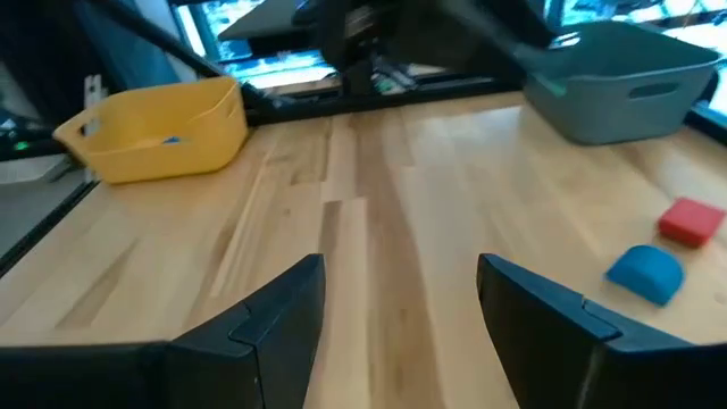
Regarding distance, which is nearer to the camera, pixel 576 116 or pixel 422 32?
pixel 422 32

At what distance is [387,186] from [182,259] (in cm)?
21.1

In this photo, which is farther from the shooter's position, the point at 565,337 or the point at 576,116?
the point at 576,116

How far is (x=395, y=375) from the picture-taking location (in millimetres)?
228

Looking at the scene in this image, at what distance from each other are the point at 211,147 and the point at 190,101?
127mm

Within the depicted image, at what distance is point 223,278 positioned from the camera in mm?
316

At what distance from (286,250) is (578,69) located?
482 millimetres

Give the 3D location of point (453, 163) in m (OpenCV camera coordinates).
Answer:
(0.092, -0.047, 0.412)

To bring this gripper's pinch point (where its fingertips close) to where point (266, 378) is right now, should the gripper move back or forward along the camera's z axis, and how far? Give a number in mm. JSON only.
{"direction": "back", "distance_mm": 46}

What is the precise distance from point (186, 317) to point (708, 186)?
45.6cm

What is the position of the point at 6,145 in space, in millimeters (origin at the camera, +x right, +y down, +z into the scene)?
(-597, -97, 602)

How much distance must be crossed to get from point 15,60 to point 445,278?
2.240 feet

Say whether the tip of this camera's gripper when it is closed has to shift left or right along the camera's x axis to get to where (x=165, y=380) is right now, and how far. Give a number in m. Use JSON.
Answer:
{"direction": "left", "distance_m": 0.031}

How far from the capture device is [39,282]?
344 millimetres

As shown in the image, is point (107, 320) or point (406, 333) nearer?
point (406, 333)

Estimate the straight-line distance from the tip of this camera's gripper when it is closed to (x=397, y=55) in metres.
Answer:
0.154

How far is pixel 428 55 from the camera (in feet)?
0.708

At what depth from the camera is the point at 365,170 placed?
42.4 centimetres

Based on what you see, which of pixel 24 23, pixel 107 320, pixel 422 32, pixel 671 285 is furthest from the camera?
pixel 24 23

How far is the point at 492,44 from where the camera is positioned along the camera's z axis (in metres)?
0.200

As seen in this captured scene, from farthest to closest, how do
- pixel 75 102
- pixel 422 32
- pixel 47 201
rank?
pixel 75 102 > pixel 47 201 > pixel 422 32

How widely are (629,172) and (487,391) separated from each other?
27.2 centimetres

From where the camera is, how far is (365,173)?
42.0 cm

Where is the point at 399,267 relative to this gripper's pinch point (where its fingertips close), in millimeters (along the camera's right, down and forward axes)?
(13, 31, 189)

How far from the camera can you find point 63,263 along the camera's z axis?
361mm

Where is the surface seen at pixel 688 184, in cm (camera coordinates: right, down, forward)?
(28.6, -1.9, 33.0)

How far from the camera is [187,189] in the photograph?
0.445 metres
